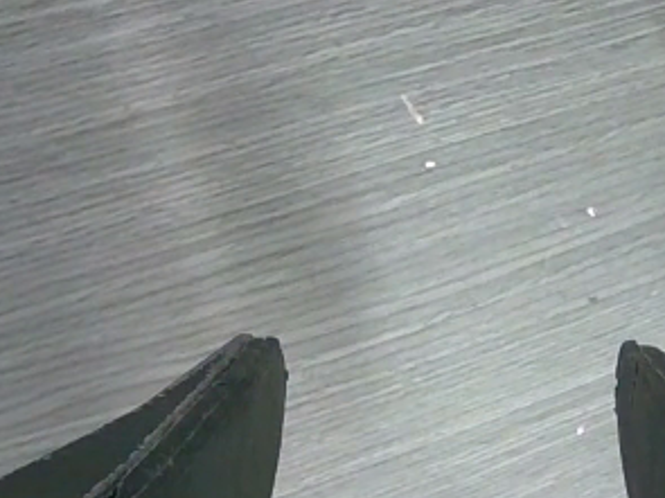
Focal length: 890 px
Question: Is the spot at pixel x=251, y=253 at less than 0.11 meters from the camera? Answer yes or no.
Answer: no

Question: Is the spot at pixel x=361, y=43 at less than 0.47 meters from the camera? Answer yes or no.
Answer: yes

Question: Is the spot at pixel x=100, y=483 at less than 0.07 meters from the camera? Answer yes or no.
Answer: no

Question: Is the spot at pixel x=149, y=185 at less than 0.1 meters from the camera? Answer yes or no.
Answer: no

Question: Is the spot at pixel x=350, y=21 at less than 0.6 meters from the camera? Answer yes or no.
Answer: yes

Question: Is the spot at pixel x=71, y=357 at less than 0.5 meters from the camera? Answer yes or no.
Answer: yes

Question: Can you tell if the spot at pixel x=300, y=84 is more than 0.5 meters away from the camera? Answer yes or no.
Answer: no

